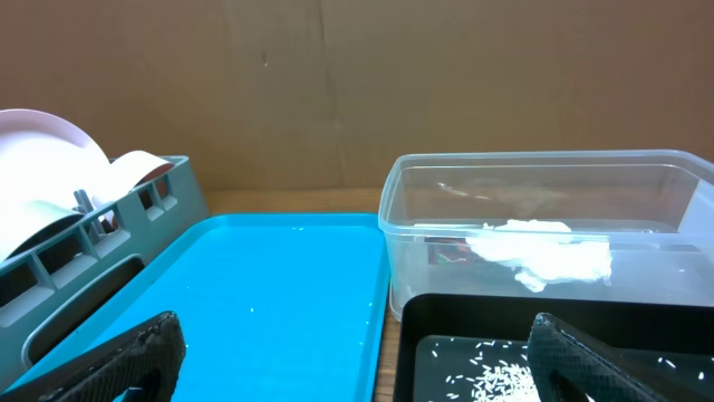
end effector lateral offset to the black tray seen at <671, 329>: right: 10 inches
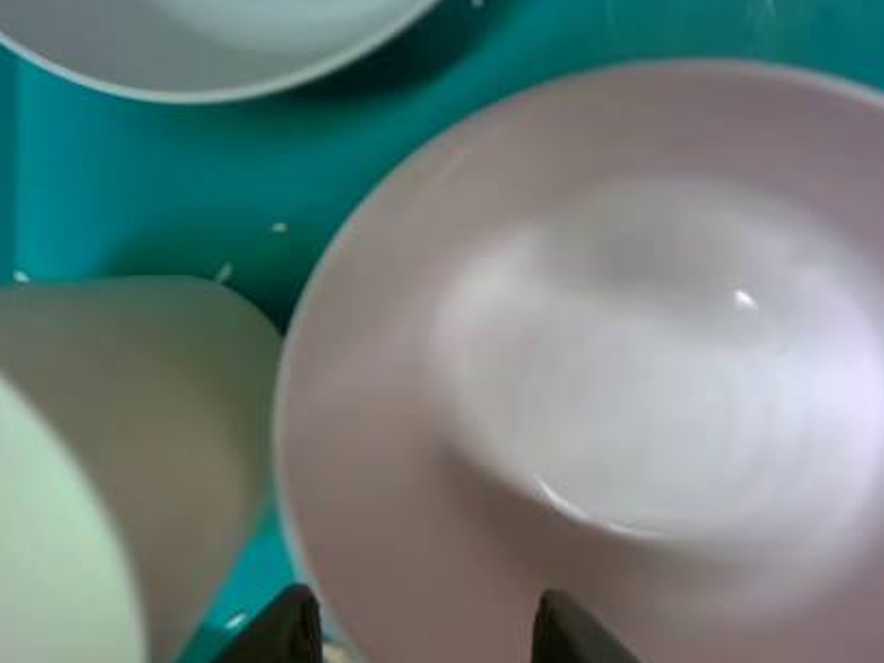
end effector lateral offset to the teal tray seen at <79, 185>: left: 3 inches
